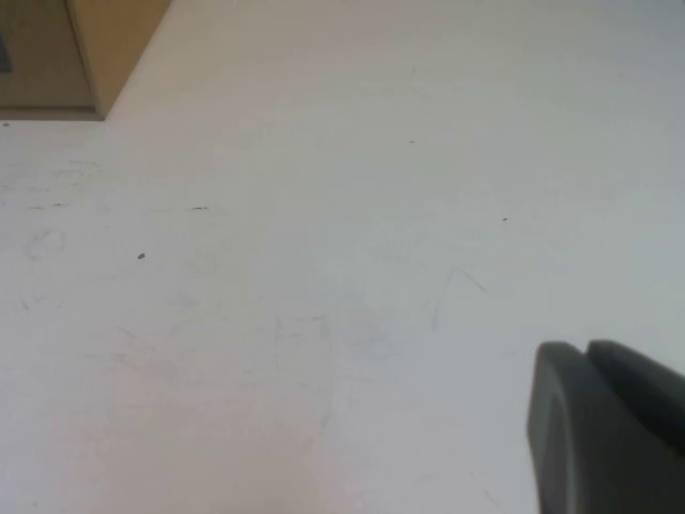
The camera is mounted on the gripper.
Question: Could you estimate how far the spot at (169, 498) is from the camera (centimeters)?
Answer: about 23.6 centimeters

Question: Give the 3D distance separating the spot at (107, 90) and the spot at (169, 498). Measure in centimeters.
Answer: about 30.0 centimeters

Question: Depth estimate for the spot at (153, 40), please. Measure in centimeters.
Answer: about 53.4 centimeters

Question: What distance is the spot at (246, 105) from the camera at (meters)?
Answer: about 0.451 meters

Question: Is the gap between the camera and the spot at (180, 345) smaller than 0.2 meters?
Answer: no

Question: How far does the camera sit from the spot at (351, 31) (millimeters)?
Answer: about 542 millimeters

